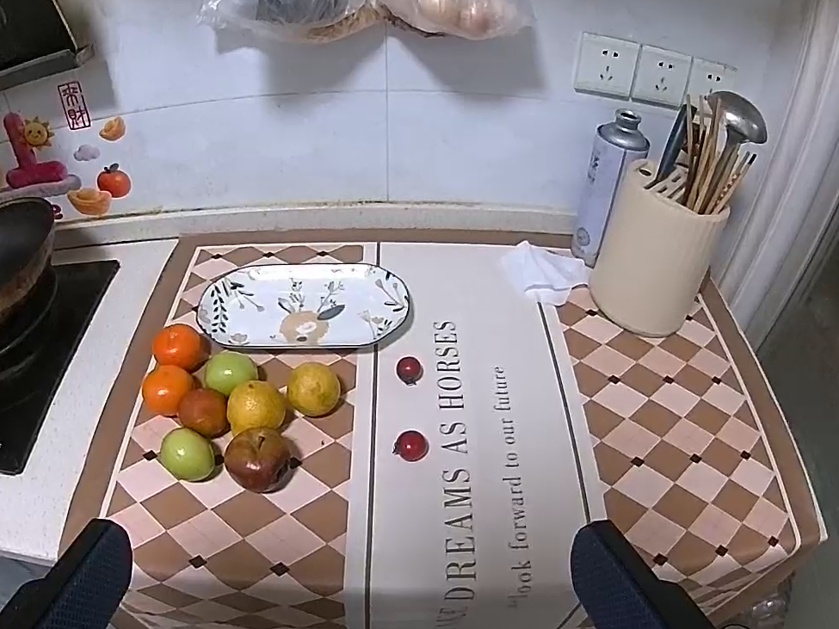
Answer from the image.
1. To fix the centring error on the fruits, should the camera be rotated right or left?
Left.
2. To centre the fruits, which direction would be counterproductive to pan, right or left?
Right.
